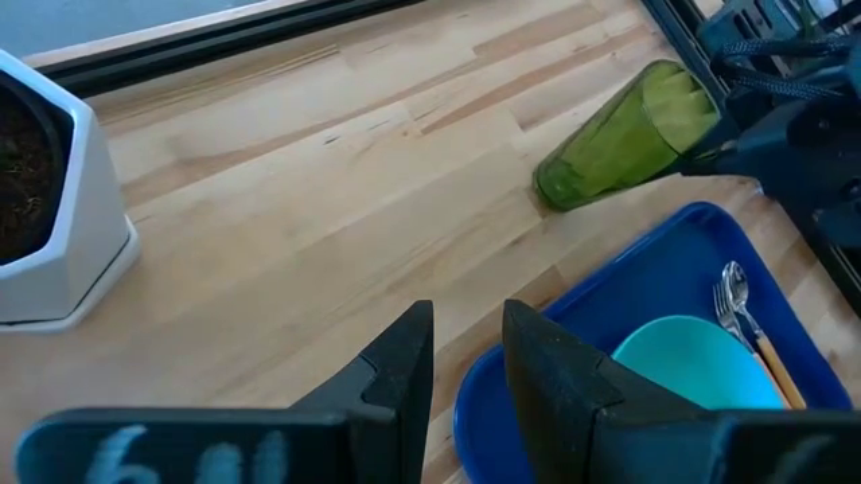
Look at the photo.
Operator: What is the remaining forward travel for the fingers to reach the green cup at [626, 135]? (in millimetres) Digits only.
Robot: 264
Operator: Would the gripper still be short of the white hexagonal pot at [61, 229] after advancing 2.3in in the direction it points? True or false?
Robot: true
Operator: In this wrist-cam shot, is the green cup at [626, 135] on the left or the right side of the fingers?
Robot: right
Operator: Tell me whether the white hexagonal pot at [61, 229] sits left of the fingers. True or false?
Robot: true
